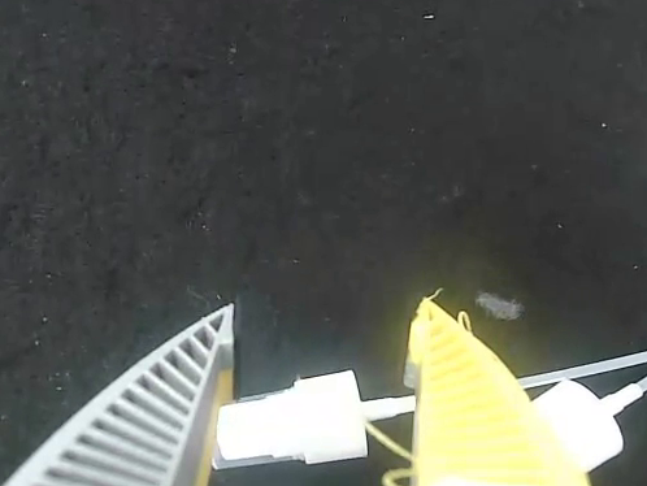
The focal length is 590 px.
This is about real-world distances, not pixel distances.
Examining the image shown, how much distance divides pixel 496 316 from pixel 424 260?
2.7 cm

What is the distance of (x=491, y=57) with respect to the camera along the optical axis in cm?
21.4

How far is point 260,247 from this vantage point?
18.3cm

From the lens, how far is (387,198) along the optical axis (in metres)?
0.19

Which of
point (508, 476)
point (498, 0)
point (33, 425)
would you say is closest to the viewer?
point (508, 476)

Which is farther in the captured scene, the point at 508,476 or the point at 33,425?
the point at 33,425

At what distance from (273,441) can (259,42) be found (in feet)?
0.44

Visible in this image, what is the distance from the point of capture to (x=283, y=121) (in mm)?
199

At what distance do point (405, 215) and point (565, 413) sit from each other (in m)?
0.07

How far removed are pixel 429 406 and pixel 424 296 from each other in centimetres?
8.3

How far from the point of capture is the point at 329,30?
0.697ft

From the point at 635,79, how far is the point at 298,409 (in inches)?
6.60

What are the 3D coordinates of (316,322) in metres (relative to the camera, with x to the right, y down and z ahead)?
(-0.002, 0.024, 0.177)

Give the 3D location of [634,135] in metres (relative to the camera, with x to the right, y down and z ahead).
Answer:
(0.107, -0.037, 0.208)

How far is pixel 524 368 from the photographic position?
0.582ft

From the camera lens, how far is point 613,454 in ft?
0.52

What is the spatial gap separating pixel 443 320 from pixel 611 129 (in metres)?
0.12

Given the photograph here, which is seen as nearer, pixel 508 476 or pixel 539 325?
pixel 508 476

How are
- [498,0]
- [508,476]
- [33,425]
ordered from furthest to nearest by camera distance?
[498,0] → [33,425] → [508,476]

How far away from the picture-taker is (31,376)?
0.543 ft

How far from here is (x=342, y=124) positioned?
20.0cm

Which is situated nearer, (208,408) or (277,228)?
(208,408)

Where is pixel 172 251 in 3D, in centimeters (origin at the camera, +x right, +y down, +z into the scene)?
(-4.7, 0.3, 18.1)
